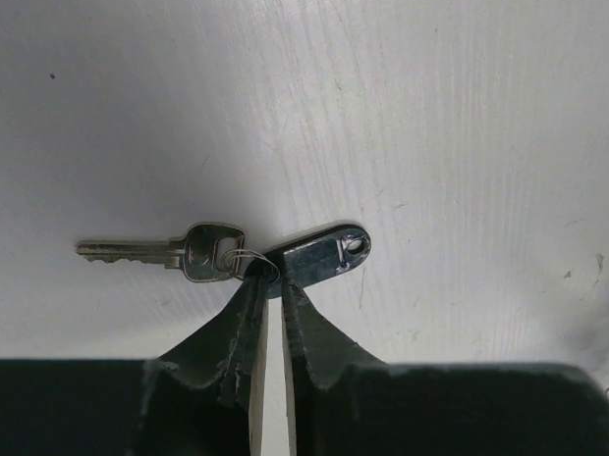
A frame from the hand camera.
[request] i need the depth for the white table seen at column 446, row 111
Measure in inches. Roughly is fine.
[reply] The image puts the white table seen at column 446, row 111 at a depth of 5 inches.
[request] Now find how far the white table seen at column 446, row 111 is from the silver key seen at column 141, row 251. Measure in inches. Roughly is fine.
[reply] Measured point to point, the silver key seen at column 141, row 251 and the white table seen at column 446, row 111 are 4 inches apart.
[request] Pixel column 14, row 263 vs pixel column 128, row 60: is the first one farther from the camera?
[reply] Yes.
[request] Please identify which of pixel column 442, row 339 and pixel column 67, row 320 is nearest the camera.
[reply] Between pixel column 67, row 320 and pixel column 442, row 339, the nearer to the camera turns out to be pixel column 67, row 320.
[request] How far does the camera sit from the silver key seen at column 141, row 251? Measure in inches. Roughly is fine.
[reply] Seen from the camera, the silver key seen at column 141, row 251 lies at a depth of 5 inches.
[request] What is the distance between the camera and the dark oval tag seen at column 328, row 253? Measure in inches. Roughly is fine.
[reply] Looking through the camera, the dark oval tag seen at column 328, row 253 is about 6 inches away.
[request] Camera-to-pixel column 225, row 220 range? Measure in inches. Roughly is fine.
[reply] The z-distance from the camera to pixel column 225, row 220 is 5 inches.
[request] Need depth of pixel column 274, row 412 from the camera. Measure in inches. Roughly is fine.
[reply] Looking through the camera, pixel column 274, row 412 is about 9 inches away.
